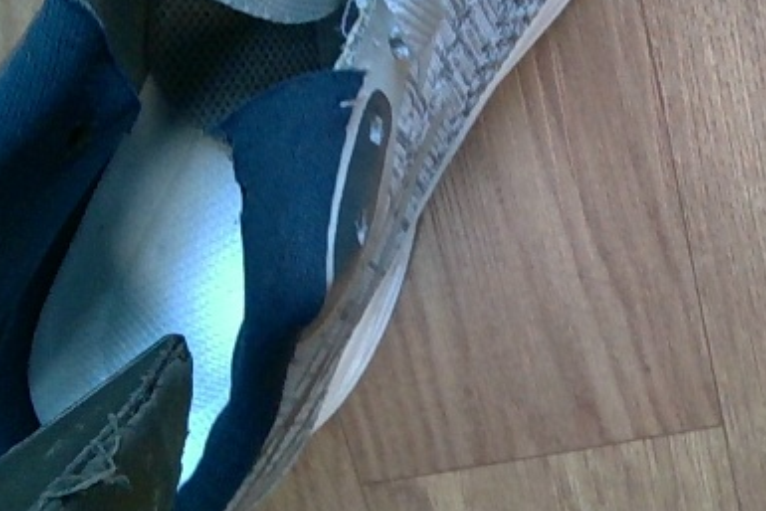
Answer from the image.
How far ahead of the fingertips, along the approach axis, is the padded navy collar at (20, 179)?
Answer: Approximately 1.9 cm.
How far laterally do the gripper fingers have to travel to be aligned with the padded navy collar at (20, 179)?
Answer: It's 6.8 cm left.
